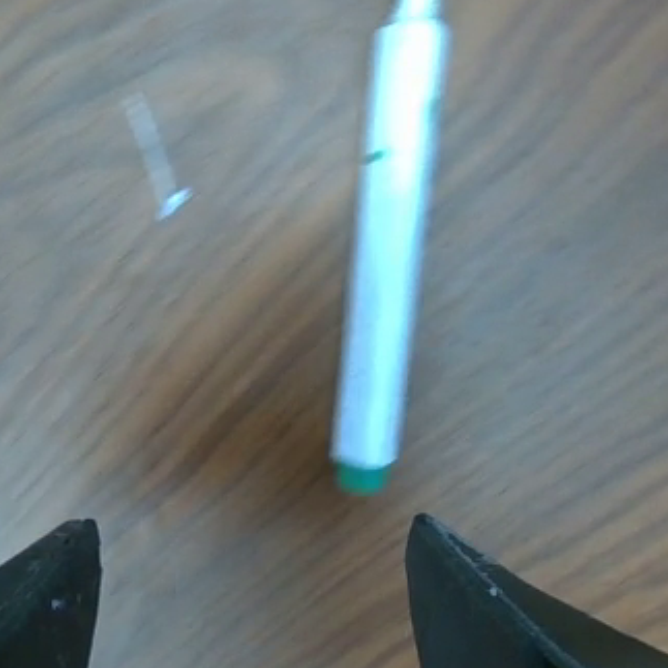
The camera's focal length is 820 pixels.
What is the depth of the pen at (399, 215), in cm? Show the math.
Physical span ≈ 1.3 cm
Edges: (358, 210), (424, 218)
Span in the image = √((424 − 358)² + (218 − 210)²) = 66 px
Distance from the camera = focal length × physical span ÷ span in the image = 820 × 1.3 ÷ 66 = 16.2 cm
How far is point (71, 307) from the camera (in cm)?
17.3
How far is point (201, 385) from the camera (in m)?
0.177
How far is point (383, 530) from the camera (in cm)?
18.6
